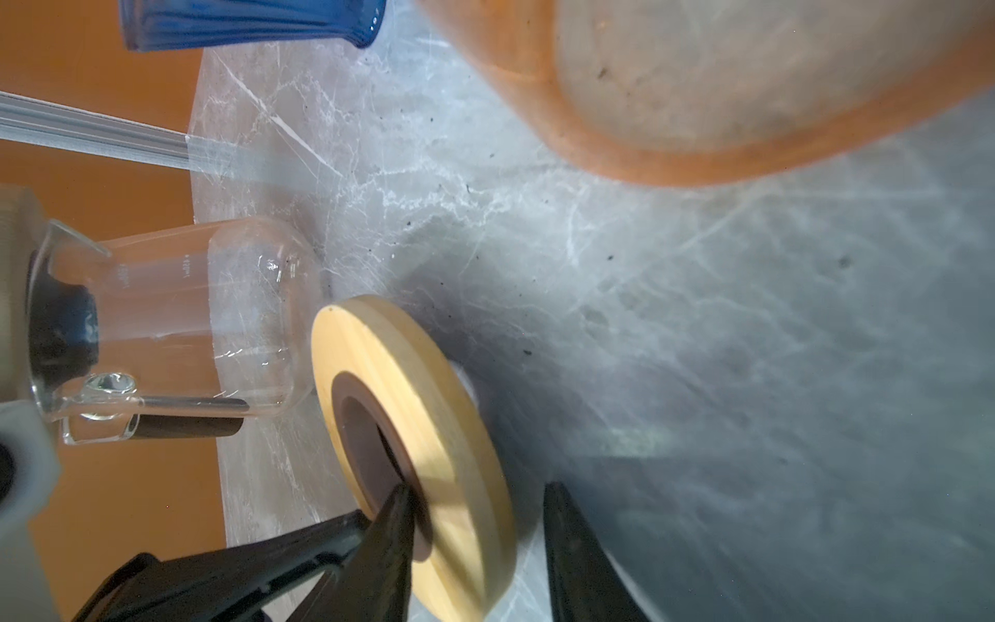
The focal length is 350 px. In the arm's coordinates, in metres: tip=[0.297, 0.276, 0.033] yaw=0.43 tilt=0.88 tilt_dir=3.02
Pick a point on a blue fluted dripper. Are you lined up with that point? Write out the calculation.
Blue fluted dripper: at (252, 22)
Where the gripper would land if lowered straight down: (481, 500)
Error right in the image ~ -0.085 m
Error up in the image ~ 0.143 m
Image right, in the arm's axes = (cos(yaw), sin(yaw)) = (cos(0.43), sin(0.43)) = (0.909, 0.417)
Image up, in the arm's axes = (-sin(yaw), cos(yaw)) = (-0.417, 0.909)
Move = error right * image right + error up * image up = -0.085 * (0.909, 0.417) + 0.143 * (-0.417, 0.909) = (-0.137, 0.095) m
New position = tip + move = (0.297, 0.276) + (-0.137, 0.095) = (0.160, 0.371) m
Length of the move = sqrt((-0.137)**2 + 0.095**2) = 0.167 m
Lined up (within 0.02 m)? 0.167 >= 0.02, so no
